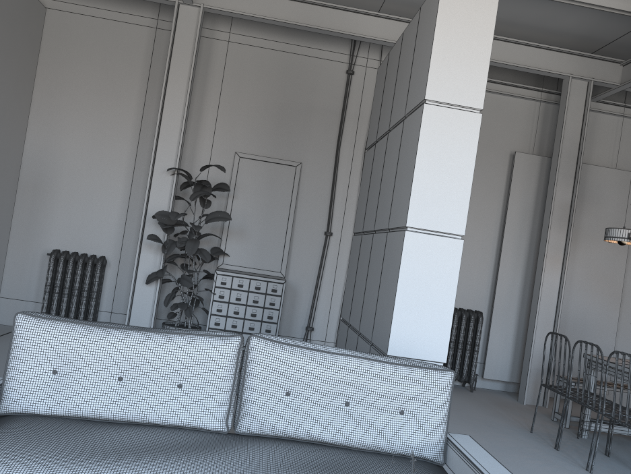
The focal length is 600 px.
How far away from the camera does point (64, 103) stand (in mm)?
7087

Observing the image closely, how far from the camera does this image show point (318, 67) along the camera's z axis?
740 centimetres

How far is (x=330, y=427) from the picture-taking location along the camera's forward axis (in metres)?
2.71

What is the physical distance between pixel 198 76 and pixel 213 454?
5732mm

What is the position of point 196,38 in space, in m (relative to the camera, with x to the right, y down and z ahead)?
(-1.30, -2.18, 6.55)

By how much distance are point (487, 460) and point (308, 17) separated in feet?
17.9

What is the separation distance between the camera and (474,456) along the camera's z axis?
102 inches

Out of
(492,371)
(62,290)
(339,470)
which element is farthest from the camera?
(492,371)

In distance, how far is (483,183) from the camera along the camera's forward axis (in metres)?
7.59

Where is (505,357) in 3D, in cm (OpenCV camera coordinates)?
(236, 149, 741)

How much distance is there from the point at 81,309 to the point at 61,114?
2312 mm

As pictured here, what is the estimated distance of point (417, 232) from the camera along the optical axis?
3791mm

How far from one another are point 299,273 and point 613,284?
3991mm

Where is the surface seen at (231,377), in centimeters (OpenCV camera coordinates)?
(-38, 63, 270)

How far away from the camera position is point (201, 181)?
641 cm

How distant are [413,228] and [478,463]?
163 centimetres

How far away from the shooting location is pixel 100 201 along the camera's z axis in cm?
711

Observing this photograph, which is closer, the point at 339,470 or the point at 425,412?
the point at 339,470

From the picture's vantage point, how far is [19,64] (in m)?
6.59

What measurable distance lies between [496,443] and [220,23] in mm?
5578

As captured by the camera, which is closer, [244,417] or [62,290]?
[244,417]

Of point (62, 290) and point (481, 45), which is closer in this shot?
point (481, 45)

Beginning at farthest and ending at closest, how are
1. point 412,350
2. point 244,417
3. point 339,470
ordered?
1. point 412,350
2. point 244,417
3. point 339,470
